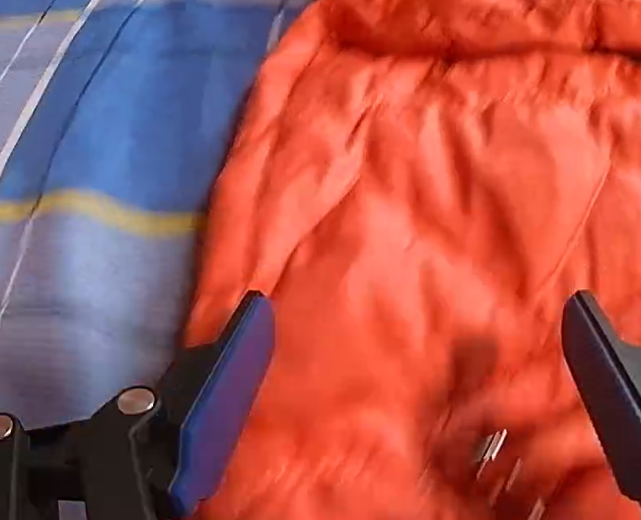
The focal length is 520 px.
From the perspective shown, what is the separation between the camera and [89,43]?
256mm

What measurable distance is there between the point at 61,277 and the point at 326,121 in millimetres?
110

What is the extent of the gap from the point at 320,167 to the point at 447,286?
0.056 m

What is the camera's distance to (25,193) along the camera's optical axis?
194mm

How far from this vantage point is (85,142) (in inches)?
8.21

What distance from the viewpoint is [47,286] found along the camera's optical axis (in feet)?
0.554

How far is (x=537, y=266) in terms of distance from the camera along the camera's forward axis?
138 mm

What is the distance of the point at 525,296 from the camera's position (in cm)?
13.4

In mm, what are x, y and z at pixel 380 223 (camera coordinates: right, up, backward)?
(17, 11, -150)

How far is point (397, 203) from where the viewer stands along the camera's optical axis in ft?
0.508

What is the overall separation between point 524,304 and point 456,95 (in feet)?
0.295

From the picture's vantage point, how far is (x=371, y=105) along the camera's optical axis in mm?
184

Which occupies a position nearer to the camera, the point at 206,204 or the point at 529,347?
the point at 529,347

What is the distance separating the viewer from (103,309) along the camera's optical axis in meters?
0.166

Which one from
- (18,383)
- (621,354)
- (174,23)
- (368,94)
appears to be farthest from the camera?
(174,23)

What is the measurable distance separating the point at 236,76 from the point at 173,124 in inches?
1.64

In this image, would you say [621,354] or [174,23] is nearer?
[621,354]

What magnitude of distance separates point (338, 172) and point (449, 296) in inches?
2.14

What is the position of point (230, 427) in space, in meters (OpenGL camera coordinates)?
(-0.016, -0.029, -0.087)

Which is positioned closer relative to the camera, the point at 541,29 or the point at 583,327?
the point at 583,327

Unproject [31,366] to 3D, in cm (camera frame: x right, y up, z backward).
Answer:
(-9.8, -3.9, -15.4)

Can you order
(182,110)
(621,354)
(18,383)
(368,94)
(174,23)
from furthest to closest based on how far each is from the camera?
(174,23) > (182,110) > (368,94) > (18,383) > (621,354)

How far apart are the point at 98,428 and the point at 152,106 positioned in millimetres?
183
